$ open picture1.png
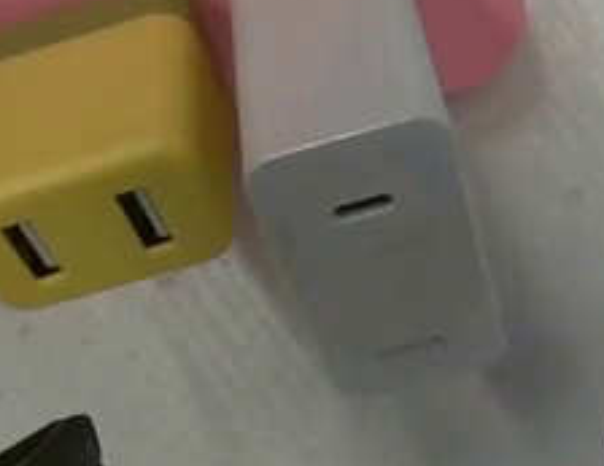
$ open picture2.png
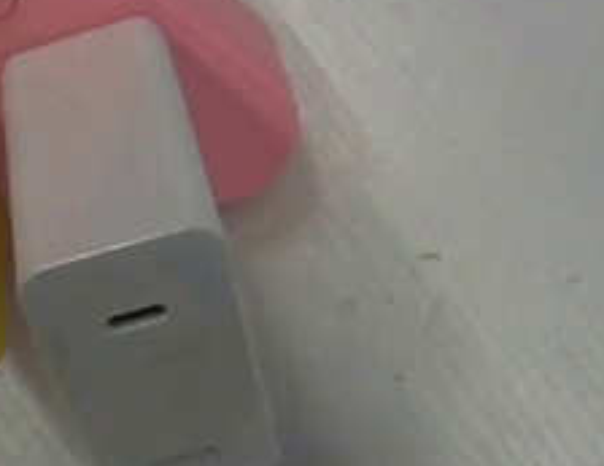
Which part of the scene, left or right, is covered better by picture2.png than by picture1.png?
right

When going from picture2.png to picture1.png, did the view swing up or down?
down

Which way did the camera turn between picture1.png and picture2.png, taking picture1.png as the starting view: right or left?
right

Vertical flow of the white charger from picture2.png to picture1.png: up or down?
up

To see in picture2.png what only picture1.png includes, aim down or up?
down

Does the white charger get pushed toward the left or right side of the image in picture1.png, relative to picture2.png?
right

